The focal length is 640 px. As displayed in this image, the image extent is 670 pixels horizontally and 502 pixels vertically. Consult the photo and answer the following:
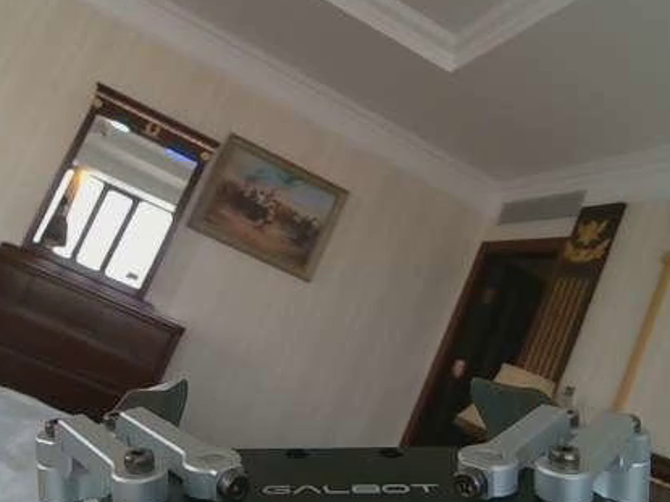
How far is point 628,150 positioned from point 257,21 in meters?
1.975

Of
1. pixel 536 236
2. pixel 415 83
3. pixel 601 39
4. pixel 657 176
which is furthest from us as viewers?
pixel 536 236

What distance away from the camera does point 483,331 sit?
399.8cm

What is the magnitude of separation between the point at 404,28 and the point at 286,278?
5.186 ft

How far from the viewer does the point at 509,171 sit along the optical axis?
13.145 feet

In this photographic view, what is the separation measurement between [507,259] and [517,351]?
0.556m

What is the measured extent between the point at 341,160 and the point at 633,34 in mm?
1912

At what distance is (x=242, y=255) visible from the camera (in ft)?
12.192

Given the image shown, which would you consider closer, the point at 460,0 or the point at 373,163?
the point at 460,0

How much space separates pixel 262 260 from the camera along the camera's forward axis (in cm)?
374.6

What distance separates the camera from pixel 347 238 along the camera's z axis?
3934 mm

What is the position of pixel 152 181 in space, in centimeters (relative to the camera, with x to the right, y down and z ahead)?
(-102.5, -39.0, 352.1)

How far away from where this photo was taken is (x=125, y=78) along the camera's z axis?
352.0 centimetres

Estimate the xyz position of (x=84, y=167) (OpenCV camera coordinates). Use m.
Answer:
(-1.370, -0.460, 3.403)

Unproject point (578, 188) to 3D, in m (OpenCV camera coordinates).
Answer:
(1.313, -0.341, 3.518)

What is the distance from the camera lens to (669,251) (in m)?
2.748

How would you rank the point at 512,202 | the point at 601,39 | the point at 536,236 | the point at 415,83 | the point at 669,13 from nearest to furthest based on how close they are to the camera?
the point at 669,13
the point at 601,39
the point at 415,83
the point at 536,236
the point at 512,202

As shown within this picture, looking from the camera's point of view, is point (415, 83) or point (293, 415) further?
point (293, 415)

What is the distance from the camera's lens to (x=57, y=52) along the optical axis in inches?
134.06

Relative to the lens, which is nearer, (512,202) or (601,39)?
(601,39)

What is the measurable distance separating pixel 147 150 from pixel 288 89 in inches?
36.11

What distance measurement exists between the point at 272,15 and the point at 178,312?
1.689 m

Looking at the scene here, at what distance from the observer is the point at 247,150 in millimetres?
3731
